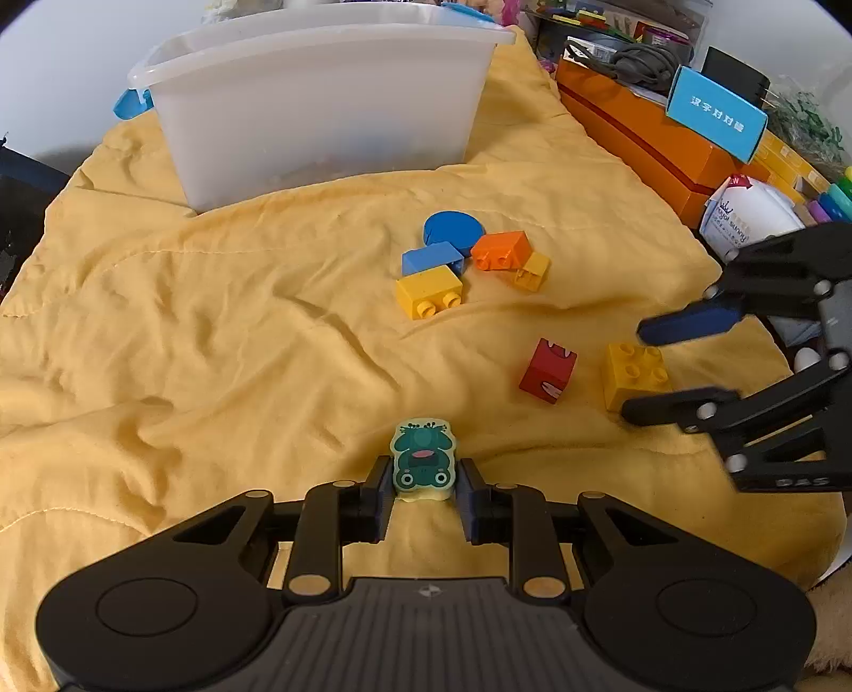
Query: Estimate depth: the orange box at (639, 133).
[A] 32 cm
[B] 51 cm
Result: A
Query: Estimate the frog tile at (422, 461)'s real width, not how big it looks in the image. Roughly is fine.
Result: 2 cm
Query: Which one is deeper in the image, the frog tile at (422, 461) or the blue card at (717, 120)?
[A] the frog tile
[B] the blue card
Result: B
